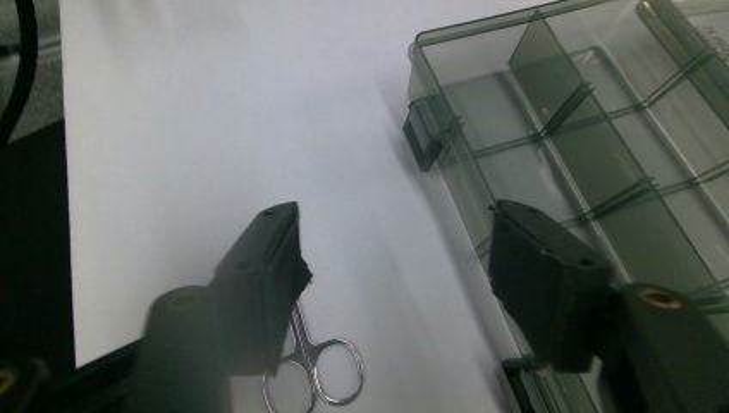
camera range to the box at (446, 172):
0.175 m
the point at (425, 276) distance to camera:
0.171 m
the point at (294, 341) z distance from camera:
0.161 m
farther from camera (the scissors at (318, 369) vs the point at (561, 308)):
The scissors at (318, 369)
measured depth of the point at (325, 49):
0.218 m
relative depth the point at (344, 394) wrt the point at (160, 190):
-0.033 m
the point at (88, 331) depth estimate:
0.163 m
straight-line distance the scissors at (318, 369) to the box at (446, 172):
0.104 m
